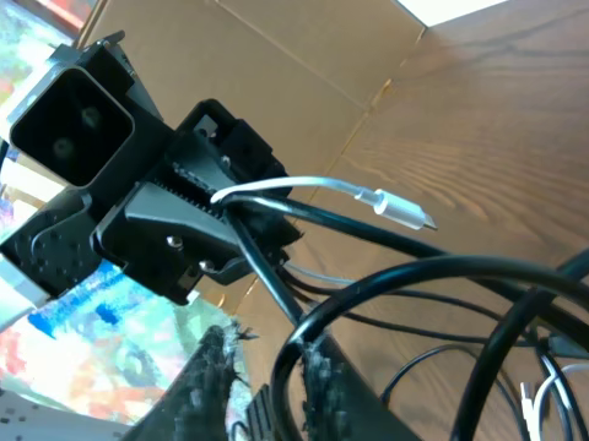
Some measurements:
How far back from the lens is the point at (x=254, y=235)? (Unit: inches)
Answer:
It's about 5.9 in away.
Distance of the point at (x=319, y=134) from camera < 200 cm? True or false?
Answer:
True.
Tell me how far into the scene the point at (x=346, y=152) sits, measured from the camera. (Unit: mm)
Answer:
Approximately 921 mm.
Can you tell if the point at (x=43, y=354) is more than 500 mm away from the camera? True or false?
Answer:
True.
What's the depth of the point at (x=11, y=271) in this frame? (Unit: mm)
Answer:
Estimated at 257 mm.
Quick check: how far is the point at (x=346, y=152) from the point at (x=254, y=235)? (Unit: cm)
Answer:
Just about 79.9 cm.
